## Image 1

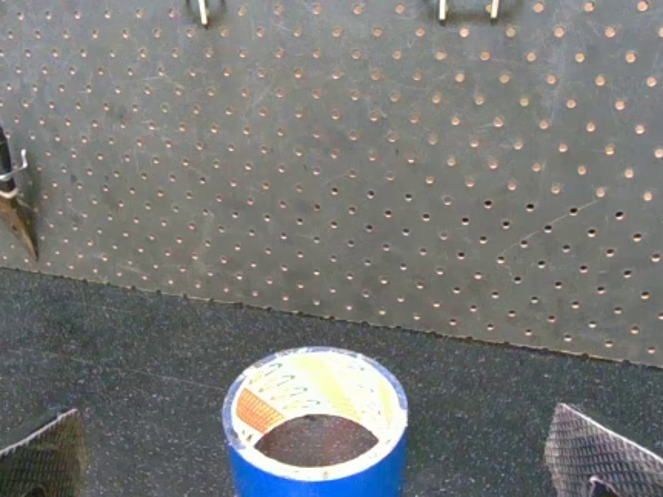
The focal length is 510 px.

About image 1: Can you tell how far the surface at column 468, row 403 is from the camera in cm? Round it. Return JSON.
{"answer_cm": 32}
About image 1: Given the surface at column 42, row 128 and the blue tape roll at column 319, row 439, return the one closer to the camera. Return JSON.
{"answer": "blue tape roll at column 319, row 439"}
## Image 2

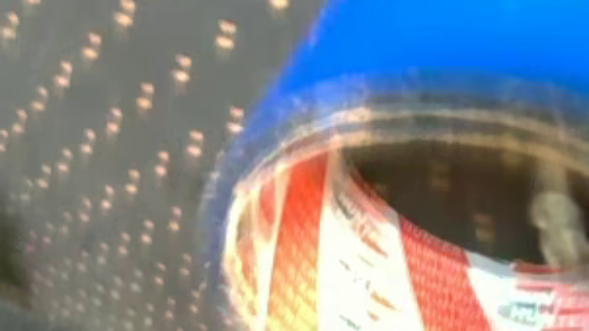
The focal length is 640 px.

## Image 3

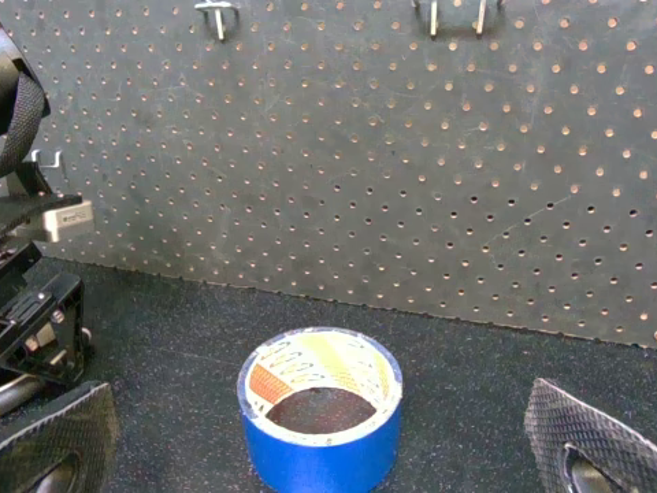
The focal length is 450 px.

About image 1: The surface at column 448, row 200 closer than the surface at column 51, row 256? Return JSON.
{"answer": true}
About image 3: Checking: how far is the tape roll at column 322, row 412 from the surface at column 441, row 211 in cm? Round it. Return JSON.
{"answer_cm": 17}
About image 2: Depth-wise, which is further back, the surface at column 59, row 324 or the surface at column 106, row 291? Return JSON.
{"answer": "surface at column 59, row 324"}
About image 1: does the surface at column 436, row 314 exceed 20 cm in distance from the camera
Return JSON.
{"answer": true}
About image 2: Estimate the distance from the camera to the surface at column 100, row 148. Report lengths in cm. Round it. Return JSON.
{"answer_cm": 20}
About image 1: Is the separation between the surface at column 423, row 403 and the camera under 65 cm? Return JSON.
{"answer": true}
